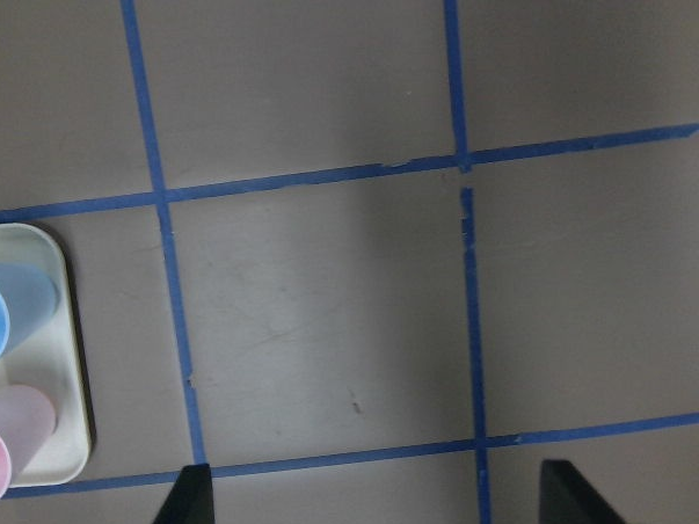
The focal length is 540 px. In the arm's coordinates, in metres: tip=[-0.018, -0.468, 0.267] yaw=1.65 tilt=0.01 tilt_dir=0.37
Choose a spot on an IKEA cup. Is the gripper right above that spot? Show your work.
IKEA cup: at (7, 300)
Spot straight below the gripper: (347, 306)
Offset right in the picture ≈ -0.230 m
Offset up in the picture ≈ 0.023 m
Picture right, in the arm's axes = (cos(yaw), sin(yaw)) = (cos(1.65), sin(1.65)) = (-0.079, 0.997)
Picture up, in the arm's axes = (-sin(yaw), cos(yaw)) = (-0.997, -0.079)
Move = offset right × picture right + offset up × picture up = -0.230 × (-0.079, 0.997) + 0.023 × (-0.997, -0.079) = (-0.005, -0.231) m
Target = tip + move = (-0.018, -0.468) + (-0.005, -0.231) = (-0.023, -0.699) m
Distance to move = √((-0.005)² + (-0.231)²) = 0.231 m
Lined up (within 0.02 m)? 0.231 ≥ 0.02, so no
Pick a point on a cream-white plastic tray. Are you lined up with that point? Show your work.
Cream-white plastic tray: at (45, 362)
Spot straight below the gripper: (347, 306)
Offset right in the picture ≈ -0.253 m
Offset up in the picture ≈ -0.041 m
Picture right, in the arm's axes = (cos(yaw), sin(yaw)) = (cos(1.65), sin(1.65)) = (-0.079, 0.997)
Picture up, in the arm's axes = (-sin(yaw), cos(yaw)) = (-0.997, -0.079)
Move = offset right × picture right + offset up × picture up = -0.253 × (-0.079, 0.997) + (-0.041) × (-0.997, -0.079) = (0.061, -0.249) m
Target = tip + move = (-0.018, -0.468) + (0.061, -0.249) = (0.043, -0.717) m
Distance to move = √(0.061² + (-0.249)²) = 0.256 m
Lined up (within 0.02 m)? 0.256 ≥ 0.02, so no
